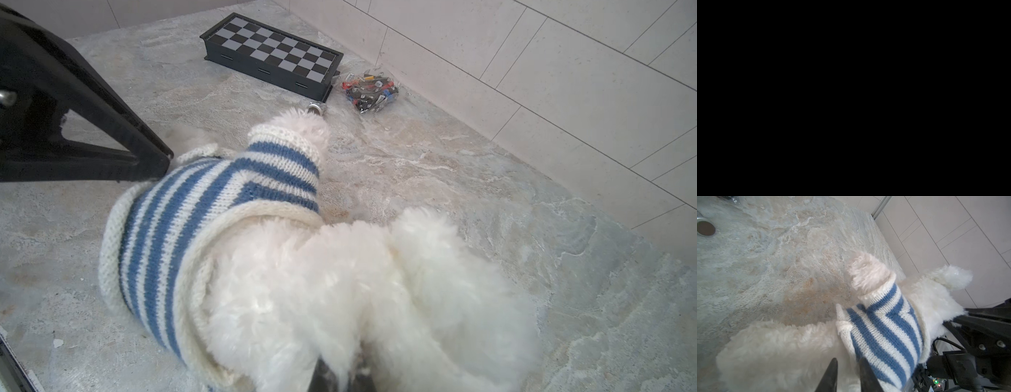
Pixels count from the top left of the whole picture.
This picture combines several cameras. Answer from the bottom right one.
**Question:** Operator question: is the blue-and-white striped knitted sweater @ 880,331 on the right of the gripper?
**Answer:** Yep.

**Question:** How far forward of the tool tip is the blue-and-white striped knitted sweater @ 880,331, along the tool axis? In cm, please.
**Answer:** 1.7 cm.

